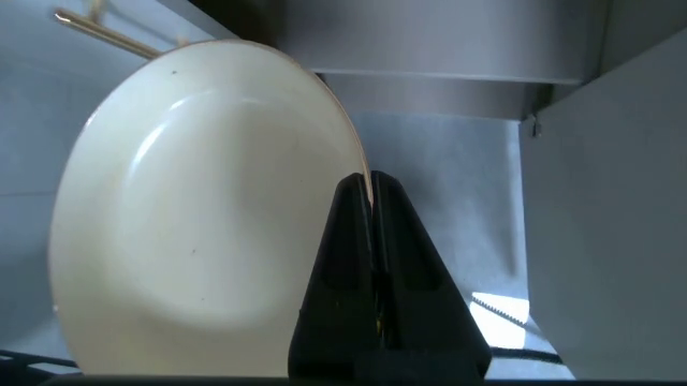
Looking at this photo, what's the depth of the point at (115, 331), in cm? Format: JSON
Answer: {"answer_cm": 15.1}
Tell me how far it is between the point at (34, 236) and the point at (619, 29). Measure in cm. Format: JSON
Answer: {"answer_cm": 91.4}
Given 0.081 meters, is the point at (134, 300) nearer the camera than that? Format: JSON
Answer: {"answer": false}
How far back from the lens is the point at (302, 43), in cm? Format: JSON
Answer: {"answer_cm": 48.4}
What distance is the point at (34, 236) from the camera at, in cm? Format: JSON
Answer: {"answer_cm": 62.7}
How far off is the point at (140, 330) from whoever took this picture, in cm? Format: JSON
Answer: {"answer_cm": 15.7}
